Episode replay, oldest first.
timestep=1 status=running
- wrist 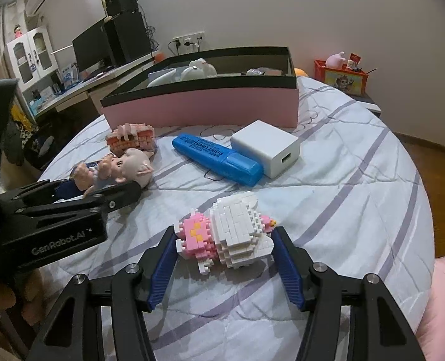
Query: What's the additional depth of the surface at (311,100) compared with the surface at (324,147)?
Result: 7.0 cm
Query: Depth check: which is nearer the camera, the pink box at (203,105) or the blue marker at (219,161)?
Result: the blue marker
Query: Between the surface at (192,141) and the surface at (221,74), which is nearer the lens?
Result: the surface at (192,141)
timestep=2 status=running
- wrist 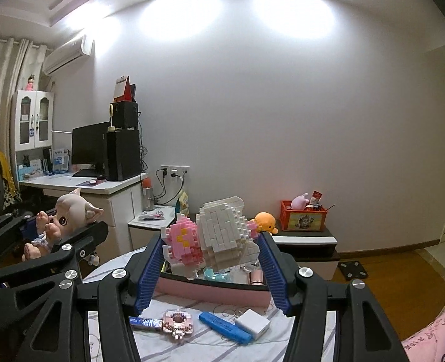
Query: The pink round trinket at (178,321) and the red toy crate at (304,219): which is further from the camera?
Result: the red toy crate
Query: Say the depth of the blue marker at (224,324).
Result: 26.0 cm
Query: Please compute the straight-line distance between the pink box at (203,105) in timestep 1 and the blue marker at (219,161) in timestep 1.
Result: 8.8 cm
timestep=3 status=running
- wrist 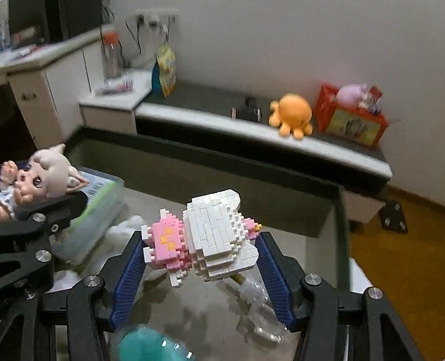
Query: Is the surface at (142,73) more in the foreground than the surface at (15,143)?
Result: yes
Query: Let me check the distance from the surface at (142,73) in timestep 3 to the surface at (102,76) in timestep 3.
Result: 21.2 cm
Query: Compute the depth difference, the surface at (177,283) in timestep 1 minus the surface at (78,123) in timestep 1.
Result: -167.5 cm
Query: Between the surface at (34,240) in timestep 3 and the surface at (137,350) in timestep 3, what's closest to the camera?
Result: the surface at (34,240) in timestep 3
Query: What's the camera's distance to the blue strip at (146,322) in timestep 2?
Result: 24.3 cm
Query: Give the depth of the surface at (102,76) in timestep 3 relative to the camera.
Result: 96.2 cm
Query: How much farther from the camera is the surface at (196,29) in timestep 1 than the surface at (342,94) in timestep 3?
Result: 15.2 cm
